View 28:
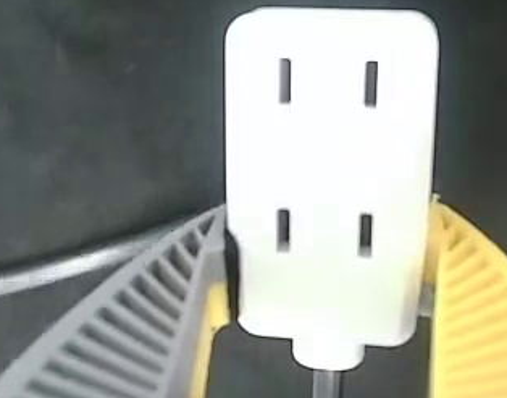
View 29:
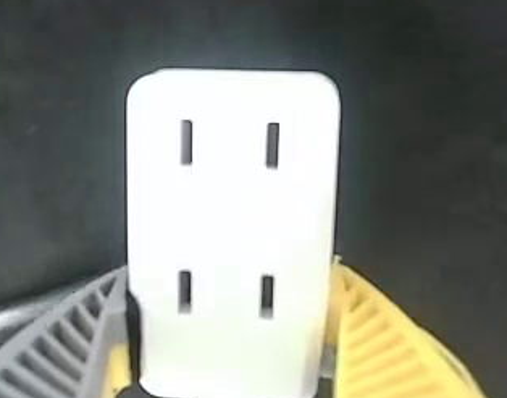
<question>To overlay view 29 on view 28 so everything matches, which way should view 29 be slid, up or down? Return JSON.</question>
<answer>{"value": "up"}</answer>
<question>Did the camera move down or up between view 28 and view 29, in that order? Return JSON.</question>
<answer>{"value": "up"}</answer>
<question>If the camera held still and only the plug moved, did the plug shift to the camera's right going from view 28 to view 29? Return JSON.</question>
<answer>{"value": "no"}</answer>
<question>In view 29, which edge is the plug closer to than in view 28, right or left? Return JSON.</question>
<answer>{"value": "left"}</answer>
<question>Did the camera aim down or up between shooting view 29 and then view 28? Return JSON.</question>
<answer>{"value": "down"}</answer>
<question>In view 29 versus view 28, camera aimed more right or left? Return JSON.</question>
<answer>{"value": "right"}</answer>
